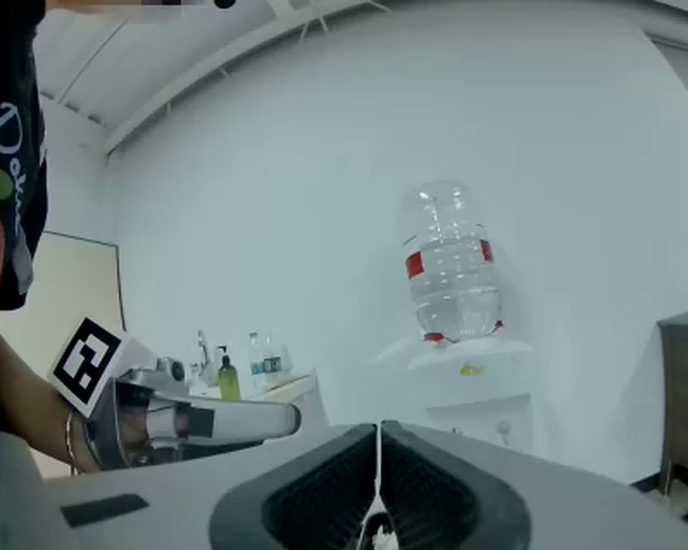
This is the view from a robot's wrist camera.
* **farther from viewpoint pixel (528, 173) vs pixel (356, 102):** pixel (356, 102)
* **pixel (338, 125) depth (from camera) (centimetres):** 114.5
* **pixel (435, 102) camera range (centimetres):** 98.7
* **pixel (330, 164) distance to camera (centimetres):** 112.2
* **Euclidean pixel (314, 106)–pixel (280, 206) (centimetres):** 56.1
